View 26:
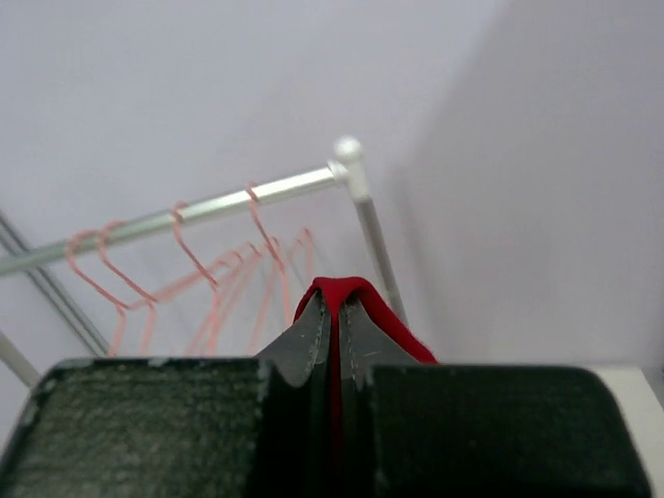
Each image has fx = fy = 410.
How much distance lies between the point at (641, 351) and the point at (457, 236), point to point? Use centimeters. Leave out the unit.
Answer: 44.6
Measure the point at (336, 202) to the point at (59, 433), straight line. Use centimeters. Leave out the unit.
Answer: 62.3
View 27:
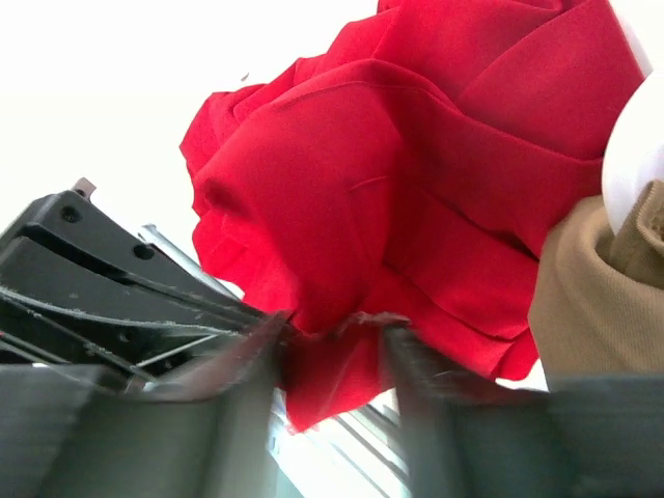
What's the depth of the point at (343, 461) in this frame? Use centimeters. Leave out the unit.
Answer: 40.8
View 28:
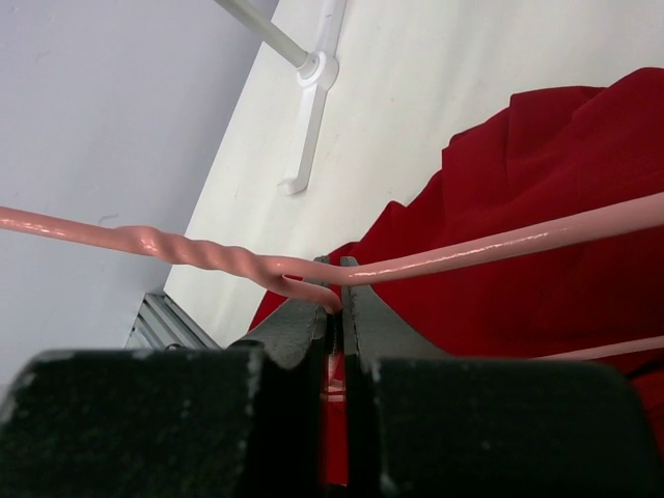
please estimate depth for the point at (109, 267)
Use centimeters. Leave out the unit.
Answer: 74.7
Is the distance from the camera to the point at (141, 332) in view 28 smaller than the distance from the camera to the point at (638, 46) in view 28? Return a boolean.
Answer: false
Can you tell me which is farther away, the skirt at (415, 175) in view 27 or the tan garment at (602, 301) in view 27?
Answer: skirt
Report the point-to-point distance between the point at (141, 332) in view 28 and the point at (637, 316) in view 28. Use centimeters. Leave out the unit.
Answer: 77.0
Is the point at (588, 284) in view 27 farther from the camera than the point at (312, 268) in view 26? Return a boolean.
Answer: false
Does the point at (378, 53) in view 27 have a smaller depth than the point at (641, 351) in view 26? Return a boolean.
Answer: true
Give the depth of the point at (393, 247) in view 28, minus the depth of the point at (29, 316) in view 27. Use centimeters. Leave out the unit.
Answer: 20.4
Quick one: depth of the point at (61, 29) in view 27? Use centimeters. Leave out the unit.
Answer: 58.9
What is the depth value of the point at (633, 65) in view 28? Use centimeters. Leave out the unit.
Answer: 29.1
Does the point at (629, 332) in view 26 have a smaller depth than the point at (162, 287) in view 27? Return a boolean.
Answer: false
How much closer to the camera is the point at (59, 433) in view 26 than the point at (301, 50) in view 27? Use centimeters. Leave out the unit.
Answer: 33.1
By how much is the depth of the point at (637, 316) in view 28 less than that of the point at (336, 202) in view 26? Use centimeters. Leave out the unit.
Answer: 41.7
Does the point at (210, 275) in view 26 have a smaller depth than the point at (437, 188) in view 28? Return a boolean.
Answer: false
